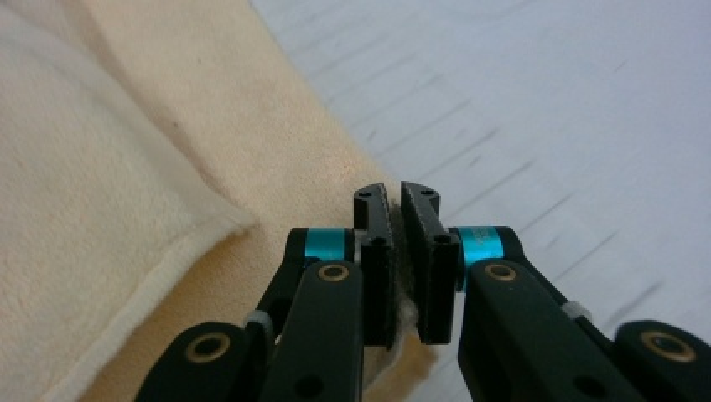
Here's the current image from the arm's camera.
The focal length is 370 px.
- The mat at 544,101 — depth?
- 159 millimeters
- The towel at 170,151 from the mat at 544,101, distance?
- 168 millimeters
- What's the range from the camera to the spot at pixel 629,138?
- 146 millimeters
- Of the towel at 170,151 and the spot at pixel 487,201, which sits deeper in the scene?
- the towel at 170,151
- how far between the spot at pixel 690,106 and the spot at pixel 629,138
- 33 millimeters
